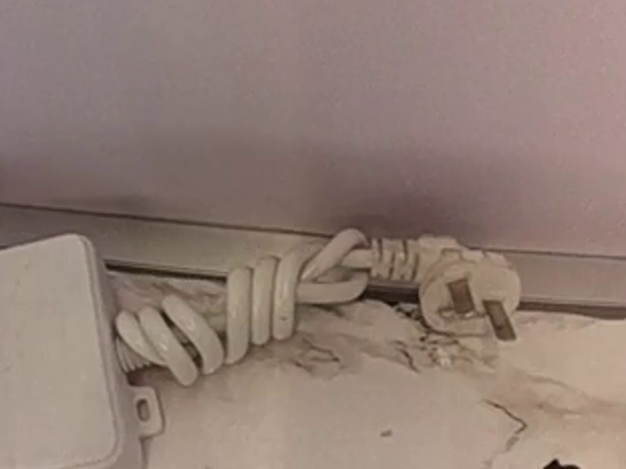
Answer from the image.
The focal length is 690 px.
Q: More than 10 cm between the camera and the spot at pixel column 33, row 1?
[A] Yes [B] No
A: A
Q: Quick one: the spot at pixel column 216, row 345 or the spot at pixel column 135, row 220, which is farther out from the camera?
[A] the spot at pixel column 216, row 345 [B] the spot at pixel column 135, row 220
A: B
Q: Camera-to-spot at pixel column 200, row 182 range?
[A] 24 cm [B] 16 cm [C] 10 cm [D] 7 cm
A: A
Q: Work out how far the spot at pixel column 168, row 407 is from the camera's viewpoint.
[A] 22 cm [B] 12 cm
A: A
